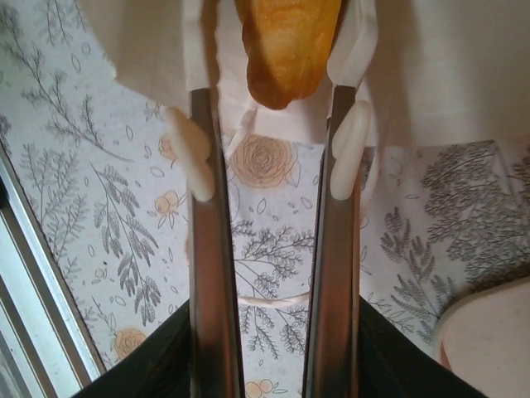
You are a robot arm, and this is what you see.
Which vertical rule-of-thirds line is the floral cloth at (x=445, y=231) nearer to: left or right?
(A) right
(B) left

A

Does the floral cloth at (x=445, y=231) come after or before the image centre in a left-to-right scan?
(A) before
(B) after

B

